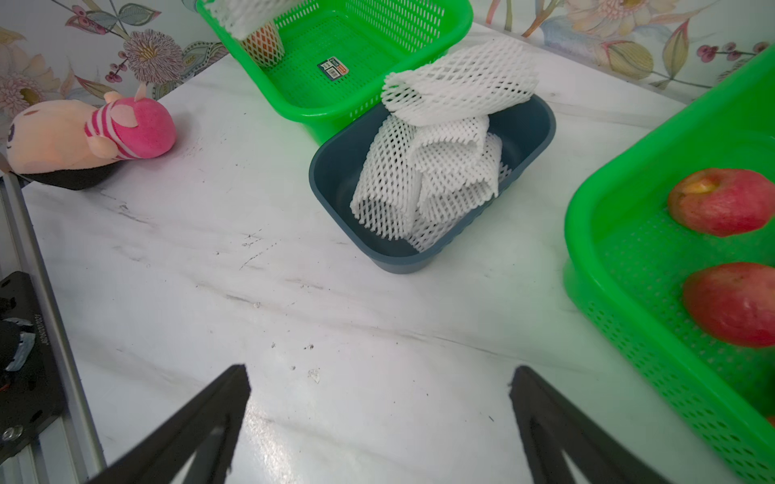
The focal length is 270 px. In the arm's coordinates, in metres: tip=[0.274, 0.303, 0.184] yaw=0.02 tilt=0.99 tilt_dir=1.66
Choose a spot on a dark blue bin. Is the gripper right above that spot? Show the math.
Dark blue bin: pixel (523, 125)
Spot straight below the gripper: (400, 396)
Gap right in the picture ~ 0.150 m
Gap up in the picture ~ 0.251 m
Picture right, in the arm's axes = (cos(yaw), sin(yaw)) = (cos(0.02), sin(0.02)) = (1.000, 0.020)
Picture up, in the arm's axes = (-sin(yaw), cos(yaw)) = (-0.020, 1.000)
Move = gap right * picture right + gap up * picture up = 0.150 * (1.000, 0.020) + 0.251 * (-0.020, 1.000) = (0.145, 0.254) m
Goal = tip + move = (0.274, 0.303) + (0.145, 0.254) = (0.419, 0.557) m
Length of the move = sqrt(0.145**2 + 0.254**2) = 0.292 m
Lined up (within 0.02 m)? 0.292 >= 0.02, so no
